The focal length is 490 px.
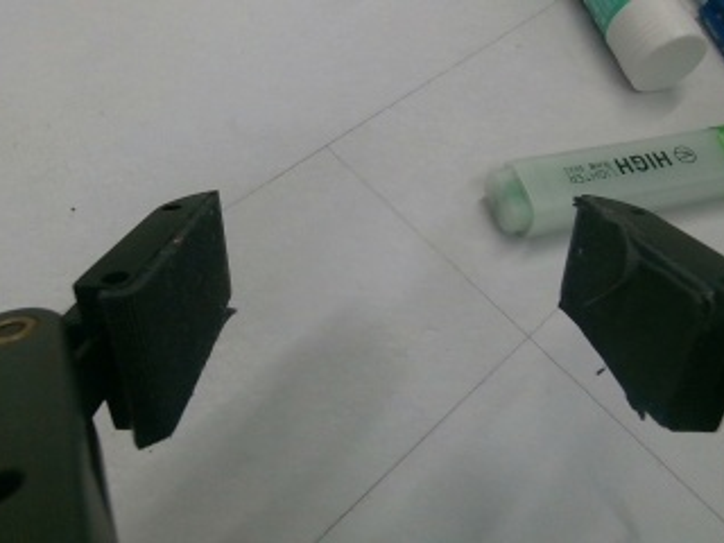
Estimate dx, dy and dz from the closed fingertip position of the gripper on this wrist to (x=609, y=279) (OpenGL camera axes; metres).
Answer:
(0.041, -0.006, 0.017)

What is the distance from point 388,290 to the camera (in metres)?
0.15

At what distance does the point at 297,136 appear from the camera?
0.573 feet

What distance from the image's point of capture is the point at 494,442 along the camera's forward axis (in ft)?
0.42

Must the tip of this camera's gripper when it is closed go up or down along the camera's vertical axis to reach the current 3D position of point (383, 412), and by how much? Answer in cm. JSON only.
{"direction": "down", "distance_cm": 4.2}

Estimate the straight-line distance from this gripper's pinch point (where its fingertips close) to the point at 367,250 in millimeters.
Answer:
46

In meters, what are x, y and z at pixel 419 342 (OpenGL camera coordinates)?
(0.016, -0.020, -0.140)

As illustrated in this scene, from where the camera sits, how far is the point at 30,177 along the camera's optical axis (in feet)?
0.54

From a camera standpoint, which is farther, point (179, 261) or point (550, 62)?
point (550, 62)

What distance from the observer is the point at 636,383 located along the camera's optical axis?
3.32 inches

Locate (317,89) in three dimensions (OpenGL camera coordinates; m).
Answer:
(-0.017, 0.069, -0.186)

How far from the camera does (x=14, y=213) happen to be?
0.515ft

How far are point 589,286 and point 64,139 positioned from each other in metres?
0.17

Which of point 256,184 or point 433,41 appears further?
point 433,41

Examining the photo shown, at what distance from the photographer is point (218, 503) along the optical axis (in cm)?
12.0

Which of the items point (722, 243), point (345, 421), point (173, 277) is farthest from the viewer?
point (722, 243)

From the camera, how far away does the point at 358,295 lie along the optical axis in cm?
14.7

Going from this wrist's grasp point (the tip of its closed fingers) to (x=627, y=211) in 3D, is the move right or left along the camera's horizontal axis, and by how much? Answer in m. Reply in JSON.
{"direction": "right", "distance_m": 0.046}

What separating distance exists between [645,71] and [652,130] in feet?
0.07

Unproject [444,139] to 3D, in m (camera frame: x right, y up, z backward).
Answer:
(0.030, 0.047, -0.176)

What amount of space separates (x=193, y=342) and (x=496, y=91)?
0.496 ft

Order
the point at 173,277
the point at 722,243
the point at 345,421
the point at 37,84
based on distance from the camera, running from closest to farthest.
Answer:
the point at 173,277 → the point at 345,421 → the point at 722,243 → the point at 37,84

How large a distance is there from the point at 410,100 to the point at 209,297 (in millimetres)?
120

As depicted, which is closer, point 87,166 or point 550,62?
point 87,166

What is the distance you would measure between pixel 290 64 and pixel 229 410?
0.13 metres

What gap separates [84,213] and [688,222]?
19.7cm

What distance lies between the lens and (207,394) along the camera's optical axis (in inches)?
5.19
